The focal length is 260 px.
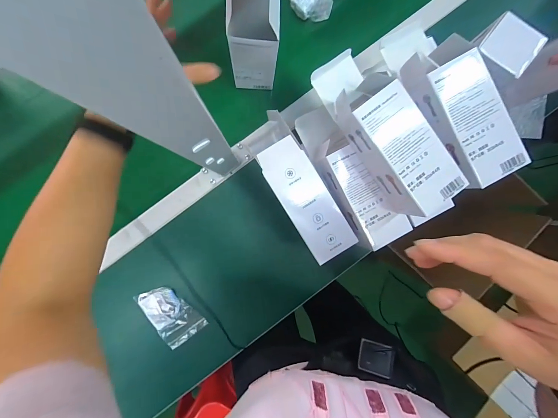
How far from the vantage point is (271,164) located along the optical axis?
1.257 ft

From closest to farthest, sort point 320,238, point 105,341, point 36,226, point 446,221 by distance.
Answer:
point 36,226, point 320,238, point 105,341, point 446,221

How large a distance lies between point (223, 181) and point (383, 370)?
42.1cm

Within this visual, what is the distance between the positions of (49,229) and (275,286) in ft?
1.329

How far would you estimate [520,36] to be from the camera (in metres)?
0.369

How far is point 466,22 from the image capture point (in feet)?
1.731

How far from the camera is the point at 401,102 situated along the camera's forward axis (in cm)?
32.1

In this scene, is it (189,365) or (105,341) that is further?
(189,365)

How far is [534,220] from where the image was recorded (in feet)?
2.488

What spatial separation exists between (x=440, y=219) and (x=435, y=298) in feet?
2.260

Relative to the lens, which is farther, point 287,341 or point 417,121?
point 287,341

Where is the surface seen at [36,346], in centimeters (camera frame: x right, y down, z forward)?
(-21.3, 12.1, 23.2)

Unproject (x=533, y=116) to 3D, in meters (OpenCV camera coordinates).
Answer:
(0.514, -0.188, 0.534)

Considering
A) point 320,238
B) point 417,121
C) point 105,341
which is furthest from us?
point 105,341

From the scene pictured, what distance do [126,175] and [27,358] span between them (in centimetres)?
36.7

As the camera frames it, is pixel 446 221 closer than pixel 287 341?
No

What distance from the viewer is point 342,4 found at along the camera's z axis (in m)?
0.527

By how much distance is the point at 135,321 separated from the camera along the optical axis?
50.8 cm

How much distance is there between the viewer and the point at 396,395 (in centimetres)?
24.1

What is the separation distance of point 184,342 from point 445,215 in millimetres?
749

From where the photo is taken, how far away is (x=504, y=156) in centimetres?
33.3

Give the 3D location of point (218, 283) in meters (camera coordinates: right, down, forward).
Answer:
(-0.128, 0.158, 0.557)

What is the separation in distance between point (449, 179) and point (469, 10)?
1.461 ft
